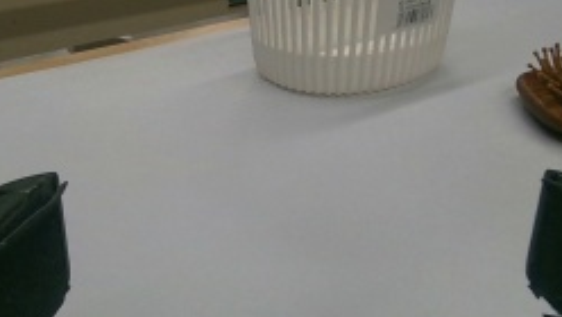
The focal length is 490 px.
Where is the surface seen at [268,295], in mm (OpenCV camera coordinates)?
(-5, 53, 191)

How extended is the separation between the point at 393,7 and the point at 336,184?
12.9 centimetres

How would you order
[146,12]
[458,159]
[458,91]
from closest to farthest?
[458,159], [458,91], [146,12]

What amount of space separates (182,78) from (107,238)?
19.4 centimetres

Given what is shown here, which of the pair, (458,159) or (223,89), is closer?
(458,159)

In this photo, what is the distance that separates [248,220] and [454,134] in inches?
5.55

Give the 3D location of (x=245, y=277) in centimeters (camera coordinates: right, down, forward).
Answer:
(-1.5, 4.8, 19.9)

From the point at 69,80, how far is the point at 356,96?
23.1 centimetres

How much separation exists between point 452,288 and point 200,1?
1496 millimetres

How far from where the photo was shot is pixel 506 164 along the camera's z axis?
269 mm

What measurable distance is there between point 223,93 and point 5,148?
0.149 metres

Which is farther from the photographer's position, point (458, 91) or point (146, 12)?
point (146, 12)

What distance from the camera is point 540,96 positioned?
0.297 meters

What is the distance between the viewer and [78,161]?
279 mm

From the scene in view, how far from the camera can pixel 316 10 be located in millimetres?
312

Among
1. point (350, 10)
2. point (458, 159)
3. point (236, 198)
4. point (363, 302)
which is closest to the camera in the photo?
point (363, 302)

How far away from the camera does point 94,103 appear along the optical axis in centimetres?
34.9

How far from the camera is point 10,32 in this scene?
51.01 inches

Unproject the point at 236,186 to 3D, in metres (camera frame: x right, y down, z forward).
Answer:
(-0.023, 0.015, 0.256)

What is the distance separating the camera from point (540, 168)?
264mm

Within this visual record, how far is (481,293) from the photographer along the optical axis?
191 mm

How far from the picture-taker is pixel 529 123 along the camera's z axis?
307 millimetres

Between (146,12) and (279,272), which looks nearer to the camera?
(279,272)
